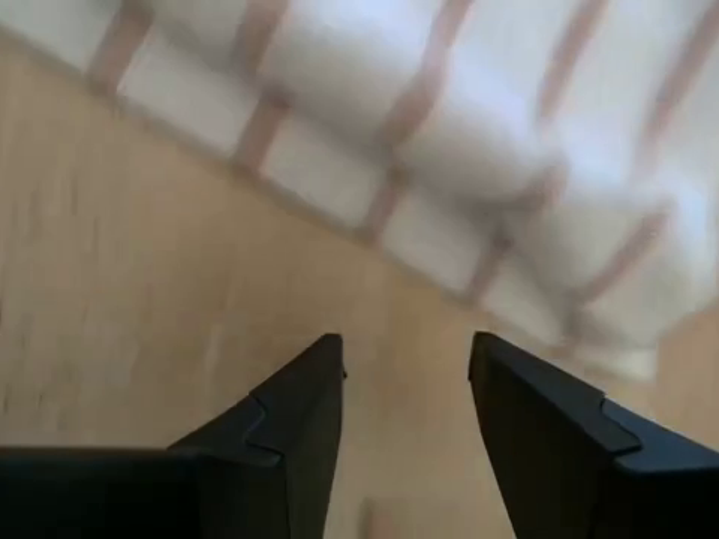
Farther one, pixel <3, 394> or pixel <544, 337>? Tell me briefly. Pixel <544, 337>, by depth.
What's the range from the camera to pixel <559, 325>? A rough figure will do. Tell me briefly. 138 mm from the camera.
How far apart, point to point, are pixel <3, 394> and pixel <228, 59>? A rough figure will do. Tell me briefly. Just about 83 mm.
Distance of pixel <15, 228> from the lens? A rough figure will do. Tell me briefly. I'd say 95 mm.
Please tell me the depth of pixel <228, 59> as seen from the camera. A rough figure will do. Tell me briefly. 106 mm or so.
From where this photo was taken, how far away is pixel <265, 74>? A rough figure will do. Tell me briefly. Maybe 107 mm.
